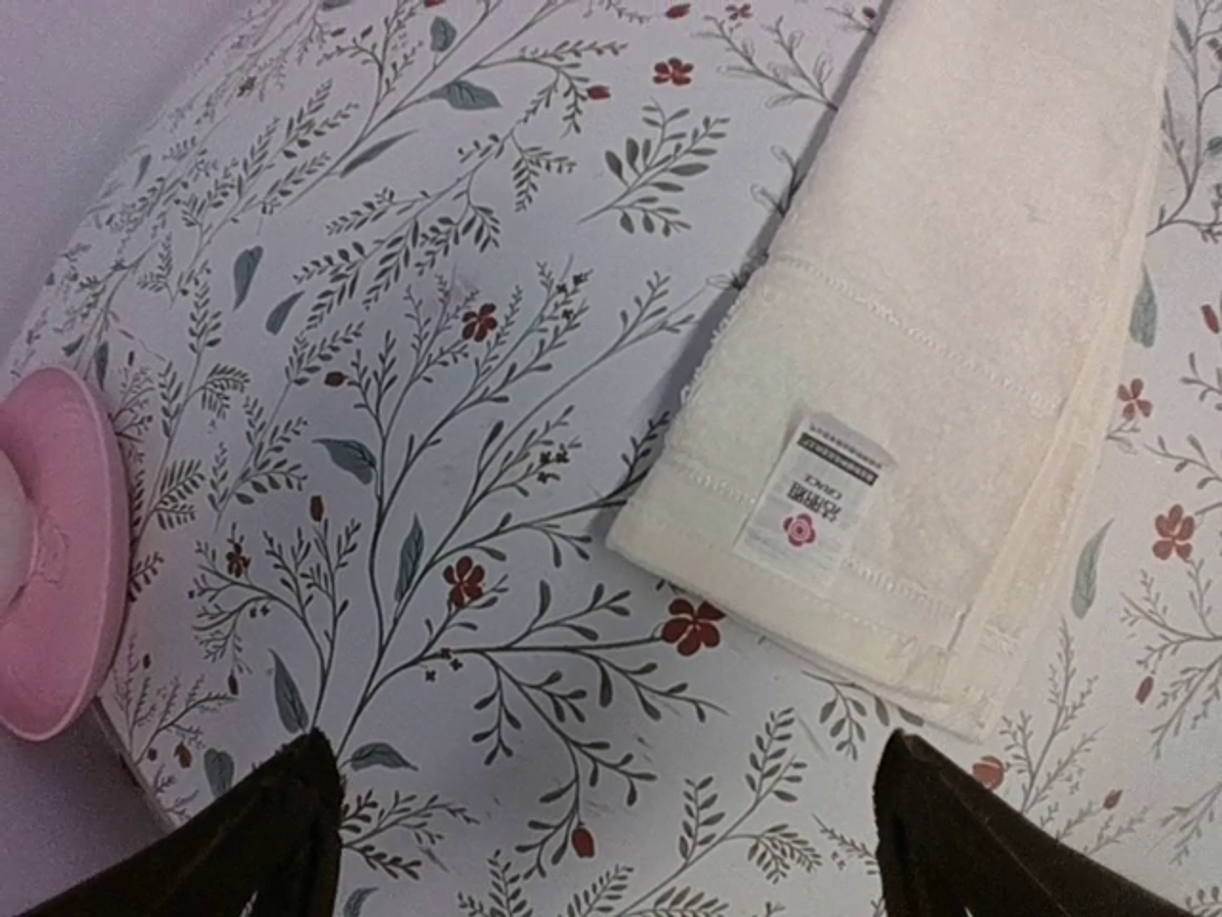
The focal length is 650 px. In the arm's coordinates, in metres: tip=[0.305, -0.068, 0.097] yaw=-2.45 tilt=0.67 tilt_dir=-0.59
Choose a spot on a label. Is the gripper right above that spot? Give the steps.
Label: pixel (812, 505)
Going straight down, the gripper lands at: (681, 684)
Gap right in the picture ≈ 0.040 m
Gap up in the picture ≈ 0.054 m
Picture right, in the arm's axes = (cos(yaw), sin(yaw)) = (cos(-2.45), sin(-2.45)) = (-0.770, -0.638)
Picture up, in the arm's axes = (-sin(yaw), cos(yaw)) = (0.638, -0.770)
Move = gap right × picture right + gap up × picture up = 0.040 × (-0.770, -0.638) + 0.054 × (0.638, -0.770) = (0.004, -0.067) m
New position = tip + move = (0.305, -0.068) + (0.004, -0.067) = (0.309, -0.135) m
Length of the move = √(0.004² + (-0.067)²) = 0.067 m
Lined up (within 0.02 m)? 0.067 ≥ 0.02, so no
